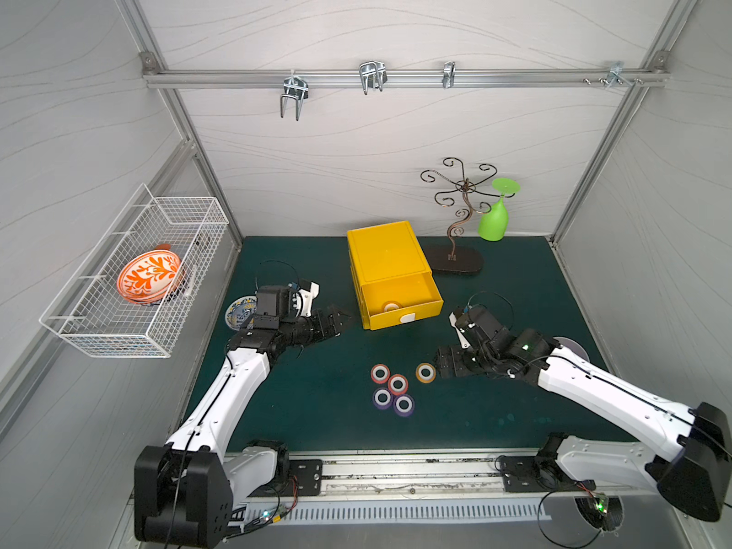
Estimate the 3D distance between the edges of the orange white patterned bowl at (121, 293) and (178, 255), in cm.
12.0
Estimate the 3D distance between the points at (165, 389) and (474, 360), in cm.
77.4
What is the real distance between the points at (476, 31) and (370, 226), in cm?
52.8
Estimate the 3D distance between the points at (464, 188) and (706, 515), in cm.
75.8
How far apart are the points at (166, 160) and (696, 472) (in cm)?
117.0
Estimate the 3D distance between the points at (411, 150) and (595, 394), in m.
0.79
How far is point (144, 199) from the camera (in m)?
0.77
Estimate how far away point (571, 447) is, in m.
0.63
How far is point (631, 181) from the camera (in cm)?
91.2
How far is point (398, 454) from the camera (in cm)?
79.3
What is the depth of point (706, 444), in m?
0.40
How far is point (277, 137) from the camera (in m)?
0.97
